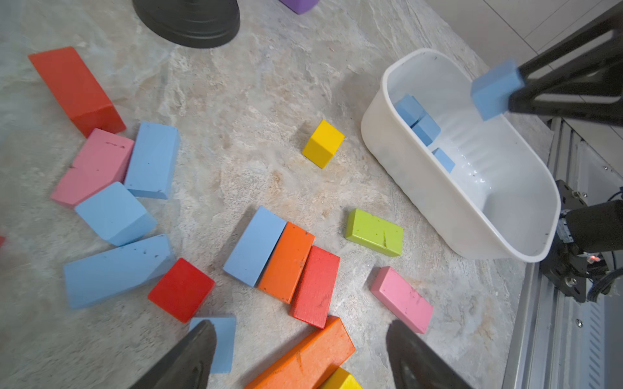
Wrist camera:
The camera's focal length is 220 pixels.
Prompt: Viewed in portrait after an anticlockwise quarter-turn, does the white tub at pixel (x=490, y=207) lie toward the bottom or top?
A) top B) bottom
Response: A)

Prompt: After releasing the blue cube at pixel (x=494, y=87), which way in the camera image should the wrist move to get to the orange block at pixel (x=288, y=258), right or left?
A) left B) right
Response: A)

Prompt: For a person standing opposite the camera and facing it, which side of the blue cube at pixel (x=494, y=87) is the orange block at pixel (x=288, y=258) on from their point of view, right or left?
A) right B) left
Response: A)

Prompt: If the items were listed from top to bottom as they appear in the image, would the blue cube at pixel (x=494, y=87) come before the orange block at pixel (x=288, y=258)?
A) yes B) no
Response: A)

